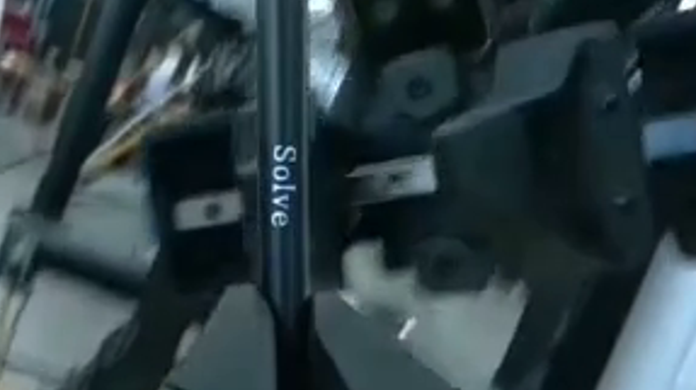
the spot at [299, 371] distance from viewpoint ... 4 inches
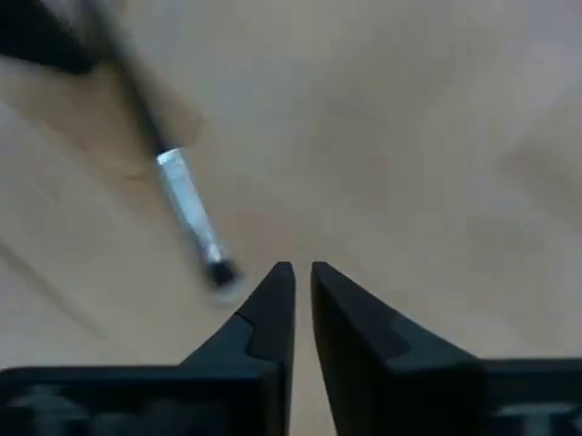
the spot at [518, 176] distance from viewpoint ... 5 inches
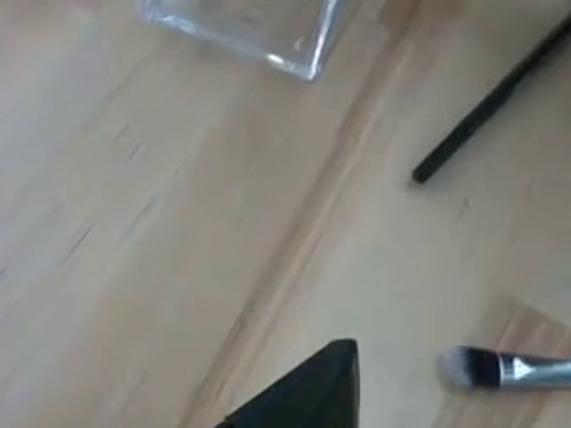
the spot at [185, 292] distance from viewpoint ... 7 inches
